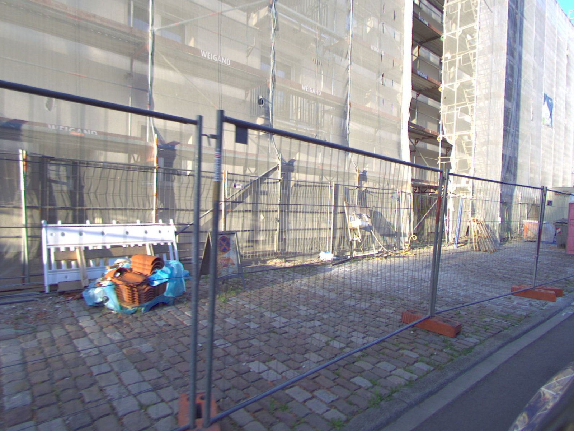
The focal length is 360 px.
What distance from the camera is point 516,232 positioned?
20349mm

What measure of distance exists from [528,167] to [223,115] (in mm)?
25285

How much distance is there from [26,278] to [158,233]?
207 centimetres

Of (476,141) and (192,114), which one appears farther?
(476,141)

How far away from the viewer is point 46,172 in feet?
23.8

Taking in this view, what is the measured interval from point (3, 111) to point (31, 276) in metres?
3.29

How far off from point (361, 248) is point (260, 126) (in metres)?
8.93

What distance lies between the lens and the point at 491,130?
15051 millimetres

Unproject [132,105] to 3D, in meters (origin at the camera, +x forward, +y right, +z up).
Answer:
(1.82, -0.81, 0.55)

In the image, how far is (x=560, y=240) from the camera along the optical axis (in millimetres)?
18935

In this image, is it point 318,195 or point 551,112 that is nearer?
point 318,195

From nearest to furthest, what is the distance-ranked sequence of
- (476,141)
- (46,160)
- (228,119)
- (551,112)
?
(228,119), (46,160), (476,141), (551,112)

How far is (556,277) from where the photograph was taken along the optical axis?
8.89 meters

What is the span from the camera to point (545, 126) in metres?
24.9

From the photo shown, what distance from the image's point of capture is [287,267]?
7947 mm

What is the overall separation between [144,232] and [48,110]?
3.21m

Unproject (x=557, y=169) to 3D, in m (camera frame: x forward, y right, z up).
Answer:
(27.27, 19.72, 3.24)

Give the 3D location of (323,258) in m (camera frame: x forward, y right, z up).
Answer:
(9.04, 0.91, -1.04)

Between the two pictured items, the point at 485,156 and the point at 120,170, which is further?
the point at 485,156

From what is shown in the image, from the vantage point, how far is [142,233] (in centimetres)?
619

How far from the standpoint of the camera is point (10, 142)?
20.8 feet

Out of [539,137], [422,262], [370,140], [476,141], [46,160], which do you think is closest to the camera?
[46,160]

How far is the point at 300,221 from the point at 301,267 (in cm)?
384
